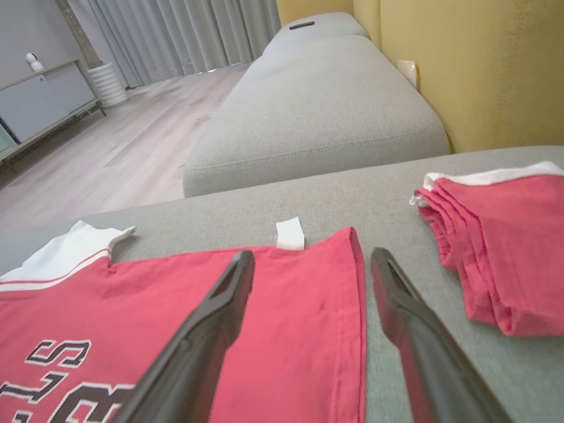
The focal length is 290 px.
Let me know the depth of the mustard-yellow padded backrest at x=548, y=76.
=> ~37.5 centimeters
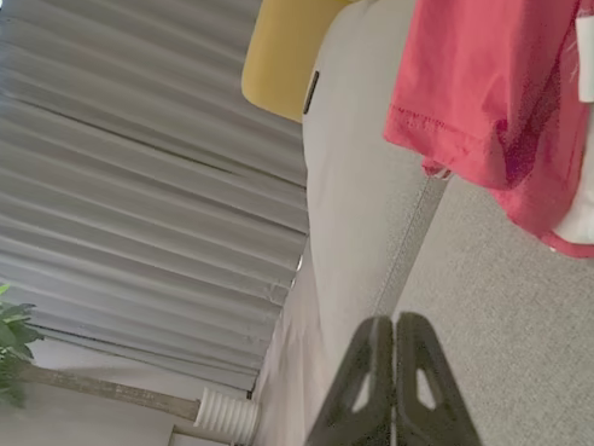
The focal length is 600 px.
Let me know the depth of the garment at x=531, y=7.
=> ~19.0 centimeters
